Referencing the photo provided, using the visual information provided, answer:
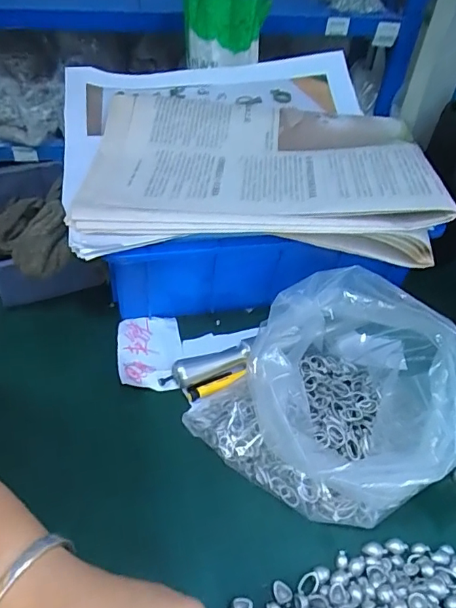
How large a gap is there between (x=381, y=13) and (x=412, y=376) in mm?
1549

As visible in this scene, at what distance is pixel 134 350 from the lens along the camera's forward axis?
40.1 cm

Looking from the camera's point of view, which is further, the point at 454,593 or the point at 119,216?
the point at 119,216

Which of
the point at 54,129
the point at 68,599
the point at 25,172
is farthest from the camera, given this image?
the point at 54,129

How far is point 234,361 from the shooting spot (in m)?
0.388

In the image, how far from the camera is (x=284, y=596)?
28.3cm

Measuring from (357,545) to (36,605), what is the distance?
19.6 cm

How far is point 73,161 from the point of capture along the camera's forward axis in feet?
1.420

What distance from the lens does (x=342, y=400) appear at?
0.355m

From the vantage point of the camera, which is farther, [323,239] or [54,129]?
[54,129]

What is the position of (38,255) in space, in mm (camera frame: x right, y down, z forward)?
(-148, -38, 383)

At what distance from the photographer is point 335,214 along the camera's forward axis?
1.168 ft

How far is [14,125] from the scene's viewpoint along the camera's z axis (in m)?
2.066

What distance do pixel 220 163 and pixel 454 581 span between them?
345mm

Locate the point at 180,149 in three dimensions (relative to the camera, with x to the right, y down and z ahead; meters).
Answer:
(-0.042, -0.137, 0.437)

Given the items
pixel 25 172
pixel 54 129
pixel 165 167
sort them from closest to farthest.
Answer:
1. pixel 165 167
2. pixel 25 172
3. pixel 54 129

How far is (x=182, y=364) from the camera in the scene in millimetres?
377

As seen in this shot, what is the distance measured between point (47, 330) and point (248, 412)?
187 mm

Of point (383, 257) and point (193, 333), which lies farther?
point (193, 333)

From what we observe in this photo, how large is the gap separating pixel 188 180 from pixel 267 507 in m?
0.258

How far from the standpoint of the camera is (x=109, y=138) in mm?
448

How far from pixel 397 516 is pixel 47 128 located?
2088mm

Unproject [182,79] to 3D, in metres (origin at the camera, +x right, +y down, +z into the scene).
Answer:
(-0.048, -0.236, 0.522)
